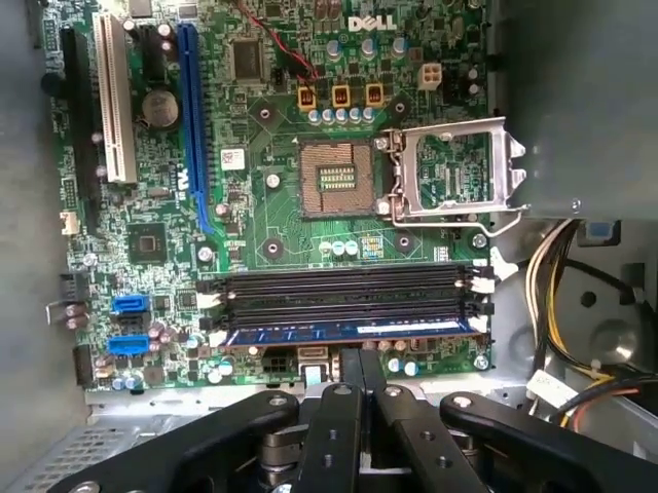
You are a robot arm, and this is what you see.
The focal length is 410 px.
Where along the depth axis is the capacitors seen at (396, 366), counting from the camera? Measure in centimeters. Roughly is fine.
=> ~23 cm
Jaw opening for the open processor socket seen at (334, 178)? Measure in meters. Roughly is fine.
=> ~0.04 m
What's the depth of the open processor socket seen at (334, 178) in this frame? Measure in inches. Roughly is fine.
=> ~9 in
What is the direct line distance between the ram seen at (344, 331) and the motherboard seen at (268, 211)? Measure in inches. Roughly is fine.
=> ~3 in
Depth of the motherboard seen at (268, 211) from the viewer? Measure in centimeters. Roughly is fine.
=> ~23 cm
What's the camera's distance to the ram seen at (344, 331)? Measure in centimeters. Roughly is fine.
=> ~22 cm
